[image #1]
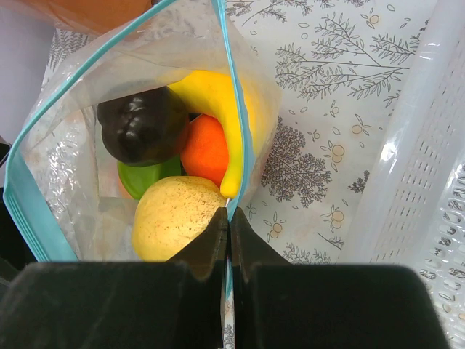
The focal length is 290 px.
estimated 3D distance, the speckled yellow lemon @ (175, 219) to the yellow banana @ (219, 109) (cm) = 7.6
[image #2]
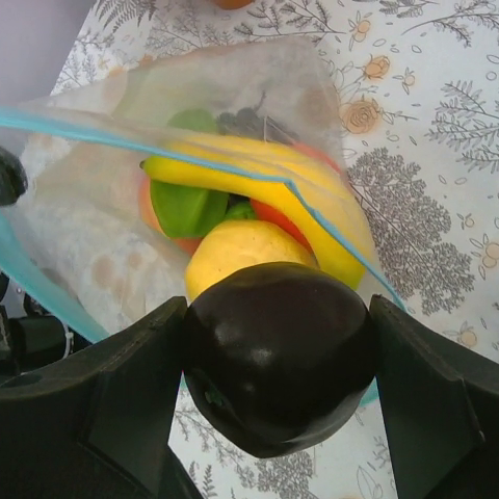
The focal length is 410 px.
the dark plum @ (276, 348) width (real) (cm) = 5.9
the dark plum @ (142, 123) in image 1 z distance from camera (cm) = 18.6
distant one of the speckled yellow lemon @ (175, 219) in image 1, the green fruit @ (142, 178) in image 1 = green fruit
